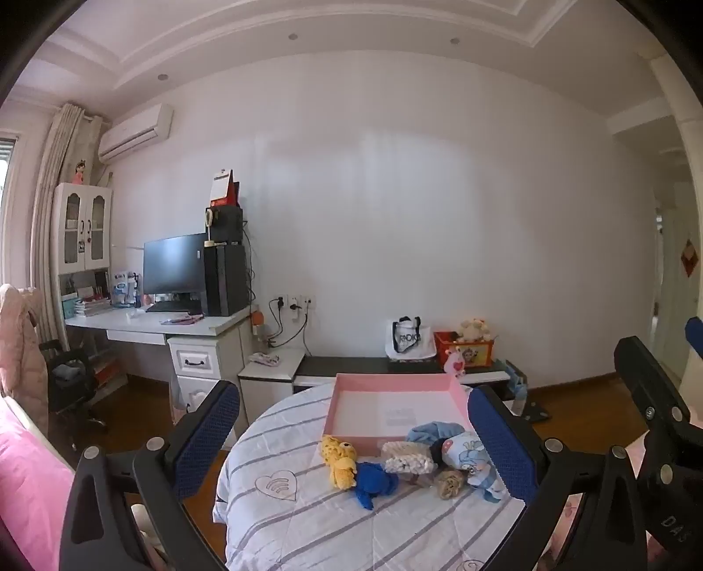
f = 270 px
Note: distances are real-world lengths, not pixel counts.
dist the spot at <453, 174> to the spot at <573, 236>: 118 centimeters
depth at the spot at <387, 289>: 191 centimeters
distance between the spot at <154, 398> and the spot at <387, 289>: 227 centimeters
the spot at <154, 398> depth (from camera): 204 centimeters
